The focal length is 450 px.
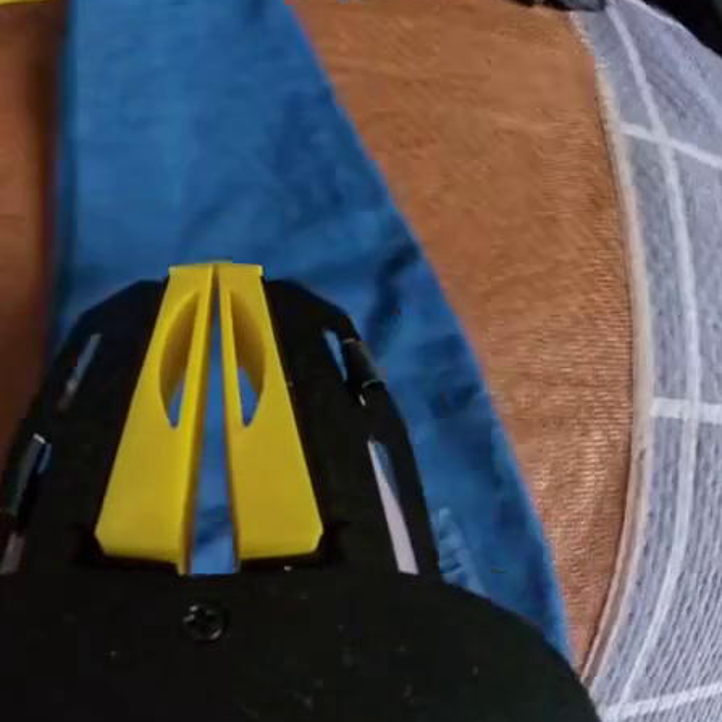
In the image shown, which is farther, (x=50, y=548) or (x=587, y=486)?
(x=587, y=486)

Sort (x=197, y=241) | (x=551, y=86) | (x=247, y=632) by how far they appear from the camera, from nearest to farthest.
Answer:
(x=247, y=632), (x=197, y=241), (x=551, y=86)

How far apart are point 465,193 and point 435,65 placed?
0.12 metres

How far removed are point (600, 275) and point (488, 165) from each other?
0.12 meters

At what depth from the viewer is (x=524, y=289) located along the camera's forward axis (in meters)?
0.31

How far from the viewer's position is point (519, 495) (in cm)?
26.8

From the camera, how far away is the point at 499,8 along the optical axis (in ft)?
1.16

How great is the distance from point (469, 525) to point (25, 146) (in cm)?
42.7

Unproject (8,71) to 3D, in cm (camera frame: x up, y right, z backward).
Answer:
(26.6, -32.1, -27.5)

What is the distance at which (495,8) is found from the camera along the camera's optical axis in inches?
13.88

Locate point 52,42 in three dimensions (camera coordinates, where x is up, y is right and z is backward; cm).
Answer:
(29.8, -28.1, -28.5)

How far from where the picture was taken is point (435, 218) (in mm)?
308

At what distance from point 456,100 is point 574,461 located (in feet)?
0.91

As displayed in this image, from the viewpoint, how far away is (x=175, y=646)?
0.151ft

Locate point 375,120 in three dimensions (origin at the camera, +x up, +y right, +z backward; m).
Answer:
(0.179, 0.018, -0.314)

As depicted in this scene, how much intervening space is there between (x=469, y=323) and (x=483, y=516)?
4.69 inches

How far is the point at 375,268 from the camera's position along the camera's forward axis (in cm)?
28.3

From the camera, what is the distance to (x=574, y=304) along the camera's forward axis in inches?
12.13

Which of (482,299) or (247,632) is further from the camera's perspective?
(482,299)

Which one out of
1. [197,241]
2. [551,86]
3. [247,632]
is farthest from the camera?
[551,86]

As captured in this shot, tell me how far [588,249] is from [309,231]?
207 millimetres

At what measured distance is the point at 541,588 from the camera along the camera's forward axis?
25.9 centimetres
